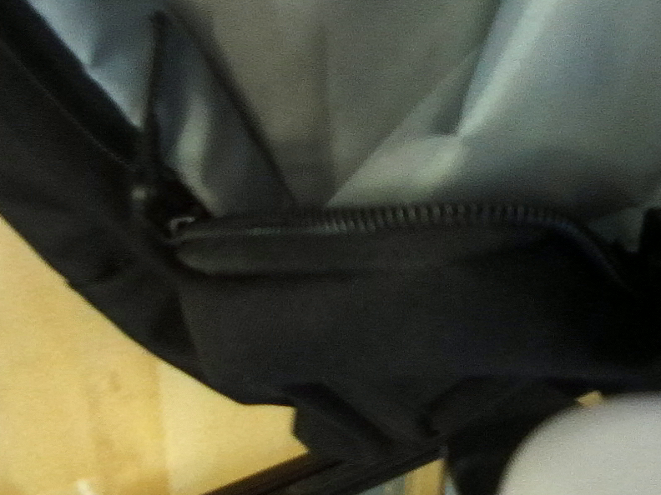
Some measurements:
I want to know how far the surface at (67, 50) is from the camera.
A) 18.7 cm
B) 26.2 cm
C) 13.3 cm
A
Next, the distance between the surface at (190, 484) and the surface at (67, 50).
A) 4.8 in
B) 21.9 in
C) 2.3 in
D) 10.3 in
D
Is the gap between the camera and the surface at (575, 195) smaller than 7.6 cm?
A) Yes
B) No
B
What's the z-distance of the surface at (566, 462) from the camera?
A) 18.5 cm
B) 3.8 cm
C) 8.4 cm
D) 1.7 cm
C
